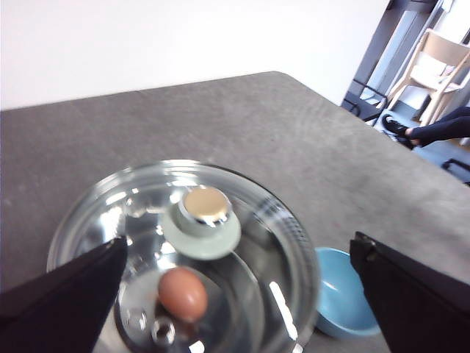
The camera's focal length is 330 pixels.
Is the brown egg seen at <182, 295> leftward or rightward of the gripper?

left

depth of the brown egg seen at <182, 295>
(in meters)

about 0.339 meters

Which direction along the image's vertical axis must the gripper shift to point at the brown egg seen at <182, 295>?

down

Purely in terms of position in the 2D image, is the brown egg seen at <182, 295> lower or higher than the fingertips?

lower

